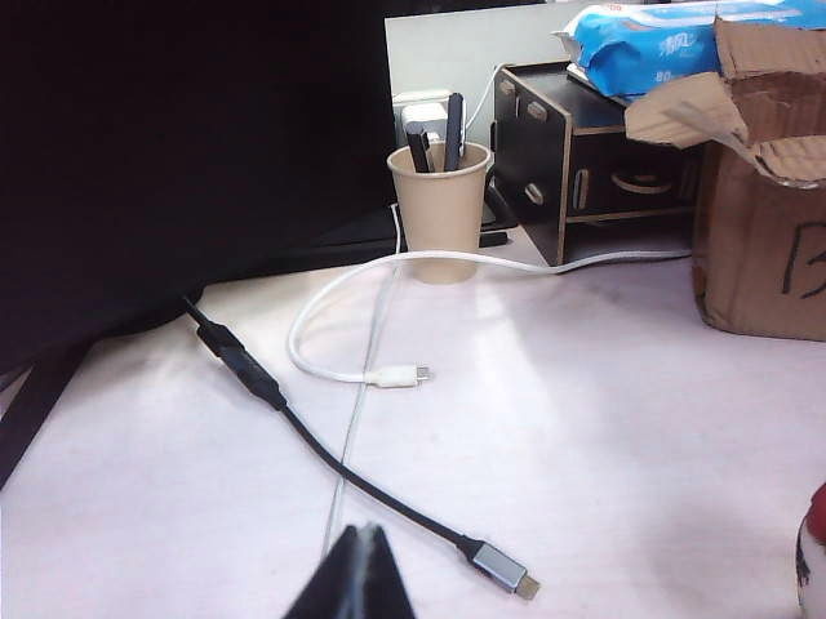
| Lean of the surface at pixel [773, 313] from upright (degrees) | 3° |
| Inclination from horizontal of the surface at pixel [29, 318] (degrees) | 87° |
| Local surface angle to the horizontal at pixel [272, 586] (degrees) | 0° |
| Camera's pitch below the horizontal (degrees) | 32° |
